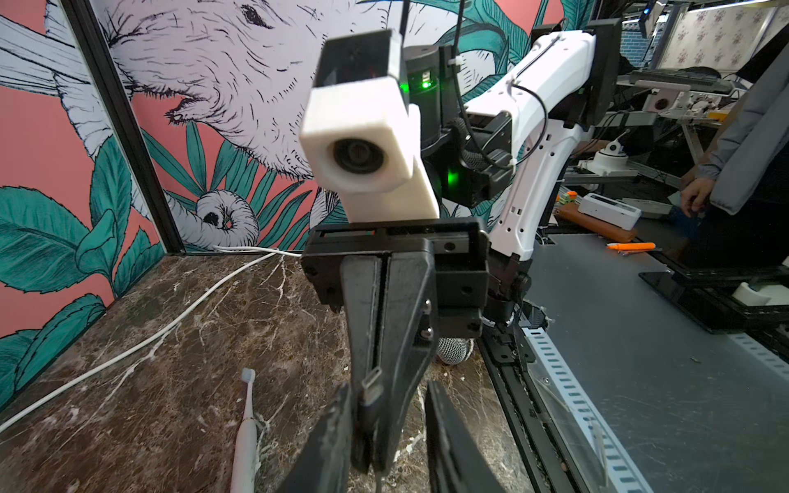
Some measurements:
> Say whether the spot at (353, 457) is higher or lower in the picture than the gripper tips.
lower
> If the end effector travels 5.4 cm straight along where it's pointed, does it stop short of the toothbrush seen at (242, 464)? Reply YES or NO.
YES
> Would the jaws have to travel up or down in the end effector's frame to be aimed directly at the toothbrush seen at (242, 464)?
down
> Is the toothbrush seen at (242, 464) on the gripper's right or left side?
left
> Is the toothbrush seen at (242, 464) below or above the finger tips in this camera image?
below
